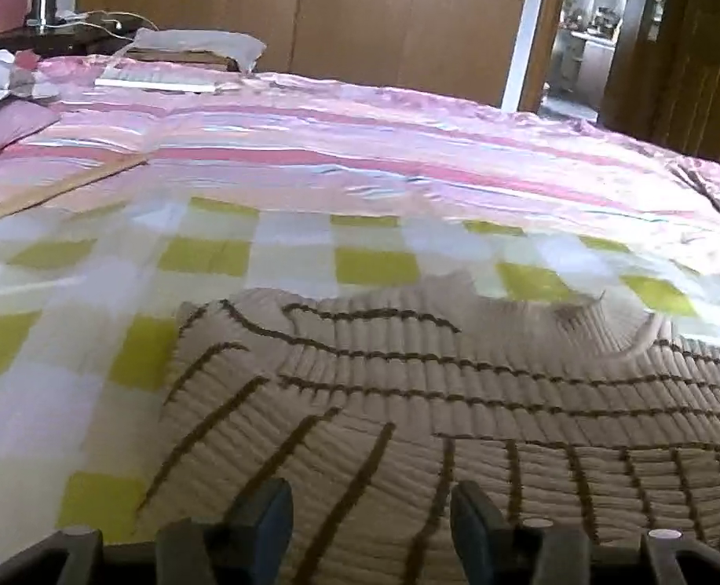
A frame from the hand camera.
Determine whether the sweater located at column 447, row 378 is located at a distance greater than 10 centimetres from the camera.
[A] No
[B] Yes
[B]
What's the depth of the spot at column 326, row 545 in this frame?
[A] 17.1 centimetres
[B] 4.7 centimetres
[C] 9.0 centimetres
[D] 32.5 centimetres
[A]
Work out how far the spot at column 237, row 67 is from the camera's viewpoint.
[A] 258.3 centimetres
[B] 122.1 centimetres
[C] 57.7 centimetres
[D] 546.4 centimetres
[B]
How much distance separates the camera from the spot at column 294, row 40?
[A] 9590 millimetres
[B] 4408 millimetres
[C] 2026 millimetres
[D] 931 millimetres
[C]
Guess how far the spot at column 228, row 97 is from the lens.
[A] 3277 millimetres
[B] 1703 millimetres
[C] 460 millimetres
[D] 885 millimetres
[D]
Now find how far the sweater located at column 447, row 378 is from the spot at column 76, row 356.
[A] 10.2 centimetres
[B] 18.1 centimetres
[B]
